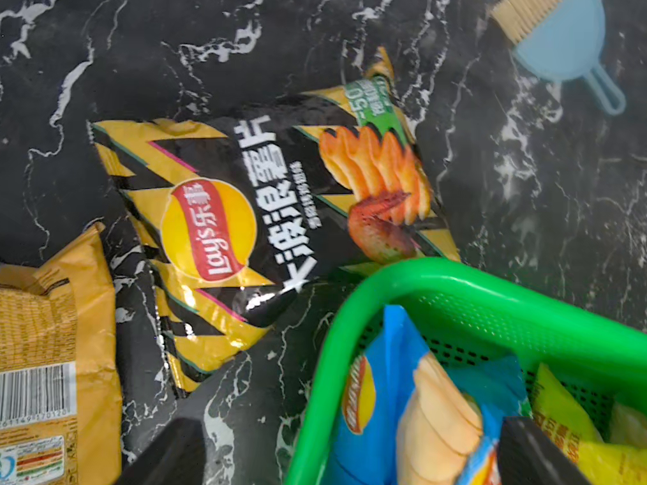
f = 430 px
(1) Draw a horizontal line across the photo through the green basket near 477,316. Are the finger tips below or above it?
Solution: below
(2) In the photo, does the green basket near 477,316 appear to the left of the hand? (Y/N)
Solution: N
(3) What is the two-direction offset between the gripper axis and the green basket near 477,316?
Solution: 3.4 in right / 4.6 in down
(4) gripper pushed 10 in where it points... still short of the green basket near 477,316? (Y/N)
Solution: N
